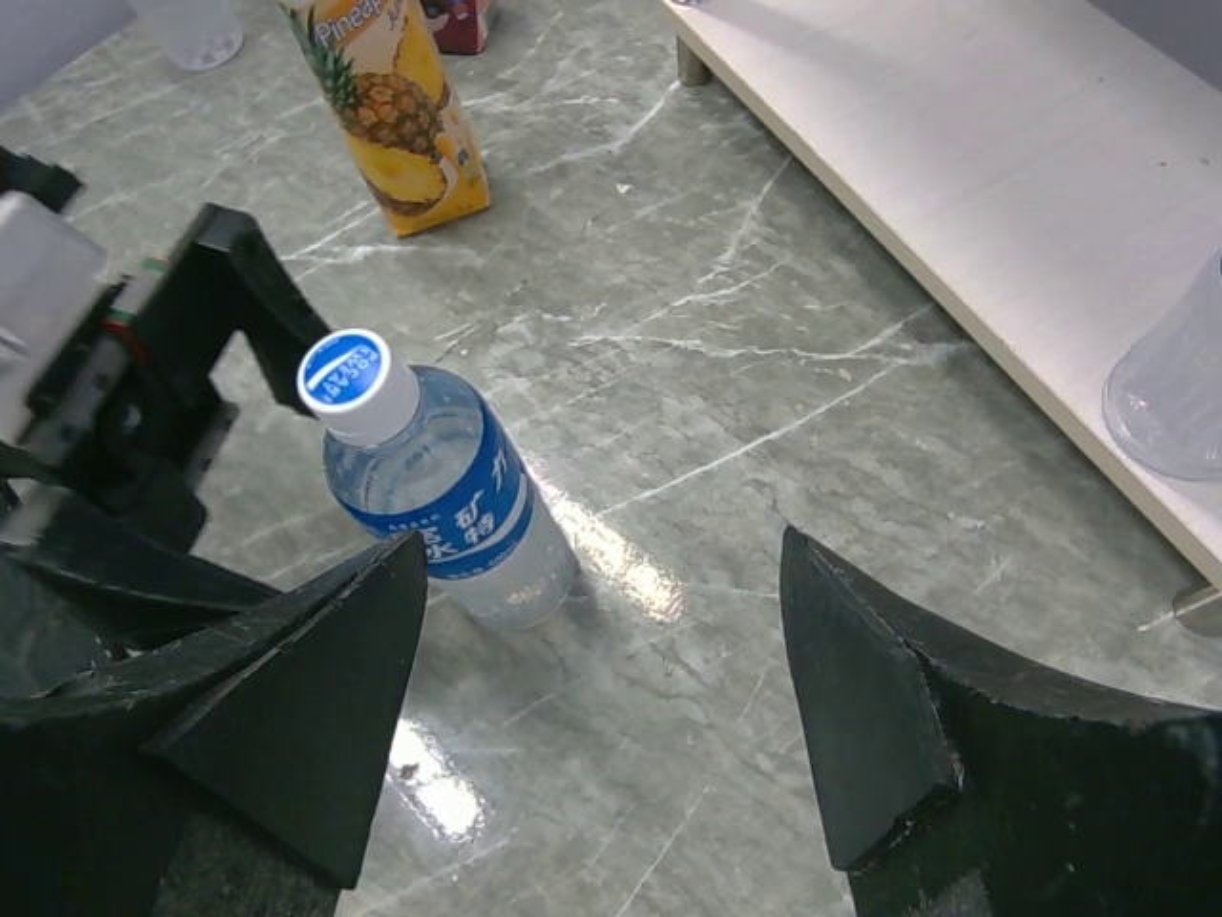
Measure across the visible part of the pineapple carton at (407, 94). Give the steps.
True span ≈ 6.6 cm
Endpoints: (338, 122), (445, 80)
Span in pixels = √((445 - 338)² + (122 - 80)²) = 115 px
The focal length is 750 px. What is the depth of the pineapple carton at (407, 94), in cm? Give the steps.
Depth = focal length · true span / span in pixels = 750 · 6.6 / 115 = 43.0 cm
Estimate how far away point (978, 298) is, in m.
0.369
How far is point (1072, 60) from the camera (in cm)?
42.7
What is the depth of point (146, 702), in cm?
6.7
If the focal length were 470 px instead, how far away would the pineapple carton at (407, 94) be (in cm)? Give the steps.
Depth = focal length · true span / span in pixels = 470 · 6.6 / 115 = 27.0 cm
